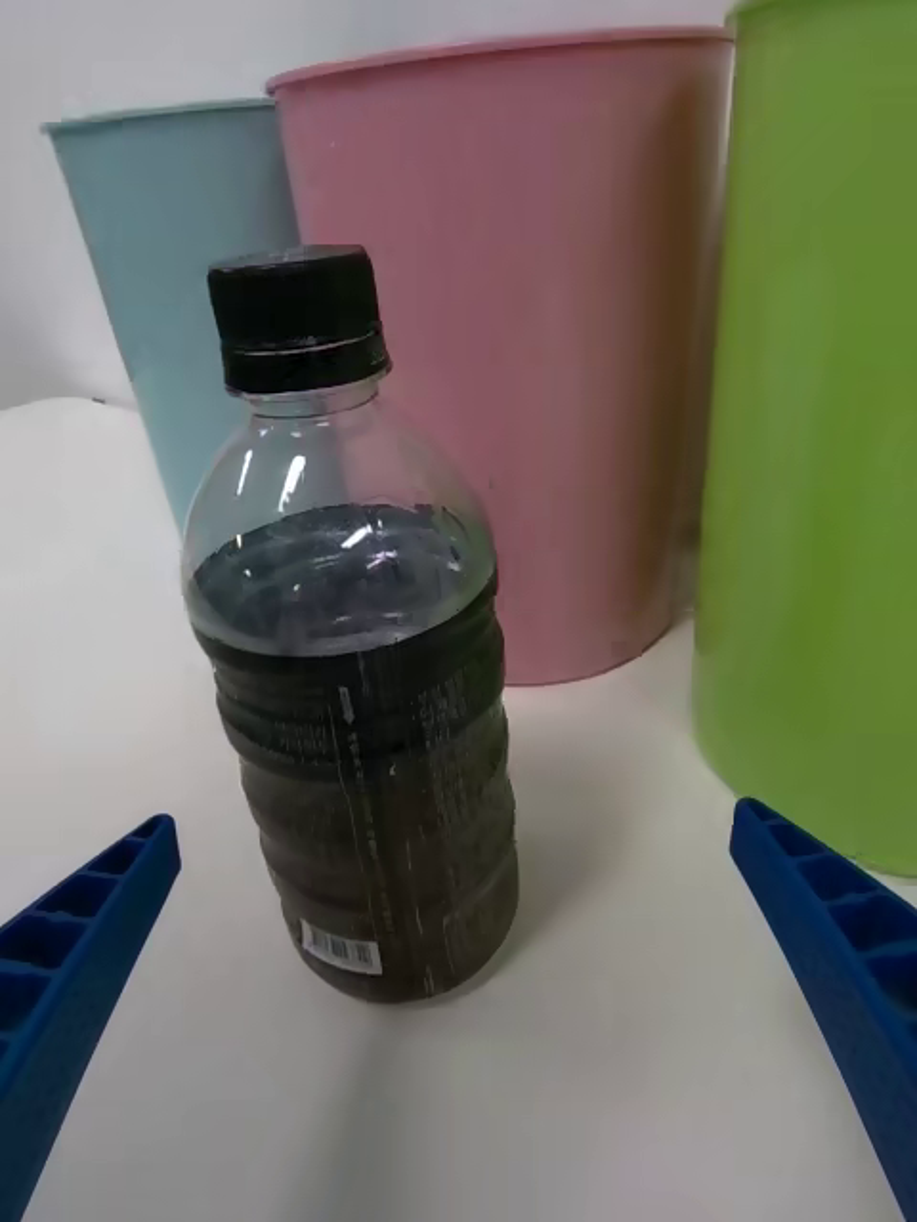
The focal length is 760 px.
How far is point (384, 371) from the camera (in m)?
0.142
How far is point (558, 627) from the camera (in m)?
0.304
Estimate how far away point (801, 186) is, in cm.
16.3
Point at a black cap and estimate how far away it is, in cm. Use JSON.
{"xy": [295, 319], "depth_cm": 12.8}
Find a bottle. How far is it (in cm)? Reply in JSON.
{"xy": [344, 613], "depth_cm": 14.1}
